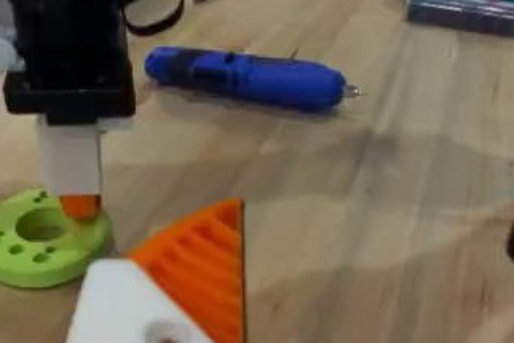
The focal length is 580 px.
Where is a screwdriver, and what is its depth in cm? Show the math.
Pixel: (296, 85)
Edge pixels: (146, 66), (359, 93)
Span in the image = √((359 − 146)² + (93 − 66)²) = 215 px
Real span ≈ 22.2 cm
Depth = focal length × real span ÷ span in the image = 580 × 22.2 ÷ 215 = 59.9 cm
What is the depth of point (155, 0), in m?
0.820
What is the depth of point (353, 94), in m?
0.606
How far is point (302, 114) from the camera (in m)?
0.576
